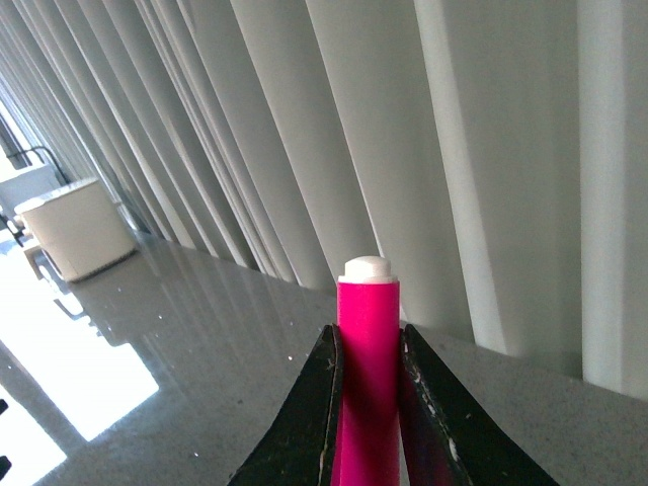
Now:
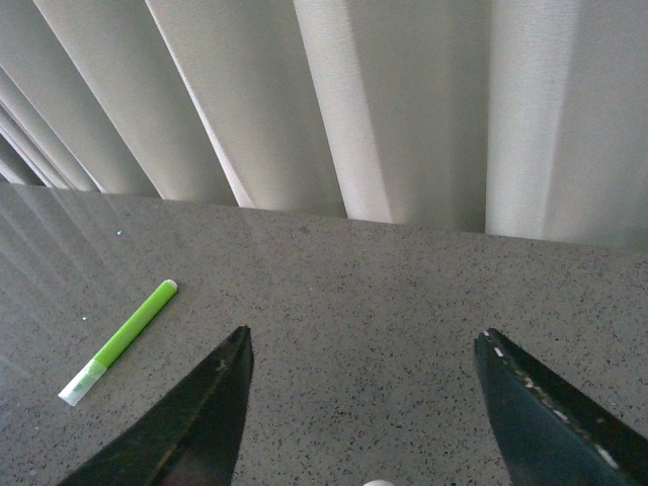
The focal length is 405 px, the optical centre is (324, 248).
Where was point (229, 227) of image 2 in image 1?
hidden
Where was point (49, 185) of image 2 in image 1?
[261, 271]
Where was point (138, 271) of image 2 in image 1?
hidden
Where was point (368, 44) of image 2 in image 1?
[496, 253]
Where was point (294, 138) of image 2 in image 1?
[442, 283]
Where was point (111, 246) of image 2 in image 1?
[307, 329]
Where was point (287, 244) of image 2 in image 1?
hidden
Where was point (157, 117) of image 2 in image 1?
[352, 253]
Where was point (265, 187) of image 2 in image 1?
[418, 310]
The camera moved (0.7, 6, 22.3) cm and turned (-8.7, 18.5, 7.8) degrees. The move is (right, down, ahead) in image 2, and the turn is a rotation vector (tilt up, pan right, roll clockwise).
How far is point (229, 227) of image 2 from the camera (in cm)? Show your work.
In image 1: hidden, so can't triangulate
Depth ≈ 46.6 cm
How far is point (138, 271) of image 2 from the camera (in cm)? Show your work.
In image 1: hidden, so can't triangulate
Depth ≈ 44.8 cm
